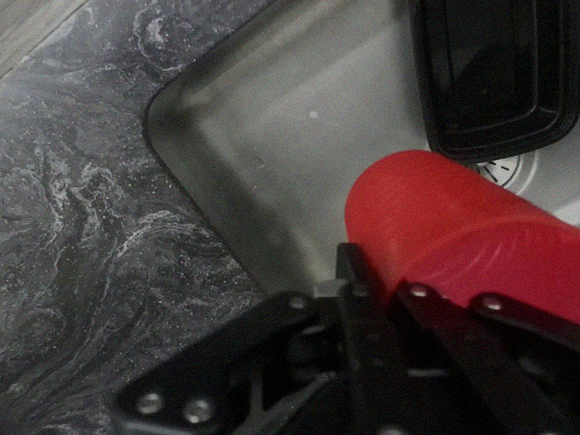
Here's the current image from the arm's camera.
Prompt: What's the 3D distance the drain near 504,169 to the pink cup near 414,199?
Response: Around 42.3 centimetres, point to point.

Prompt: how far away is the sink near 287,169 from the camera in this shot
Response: Its depth is about 54.9 centimetres.

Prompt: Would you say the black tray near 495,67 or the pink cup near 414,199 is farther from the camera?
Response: The black tray sits farther back.

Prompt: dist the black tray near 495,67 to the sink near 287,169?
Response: Somewhere around 26.0 centimetres.

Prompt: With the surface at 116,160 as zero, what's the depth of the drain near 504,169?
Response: 13.1 centimetres more distance.

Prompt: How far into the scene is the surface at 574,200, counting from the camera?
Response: 54.6 centimetres.

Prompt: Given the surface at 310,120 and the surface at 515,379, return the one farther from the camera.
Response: The surface at 310,120 sits farther back.

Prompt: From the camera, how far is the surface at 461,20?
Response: About 47.7 centimetres from the camera.

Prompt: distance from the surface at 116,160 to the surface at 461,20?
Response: Straight line: 38.5 centimetres.

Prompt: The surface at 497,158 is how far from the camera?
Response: It's about 48.7 centimetres away.

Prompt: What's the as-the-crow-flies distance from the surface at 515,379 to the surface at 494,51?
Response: Approximately 48.8 centimetres.

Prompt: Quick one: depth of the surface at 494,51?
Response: About 48.6 centimetres.

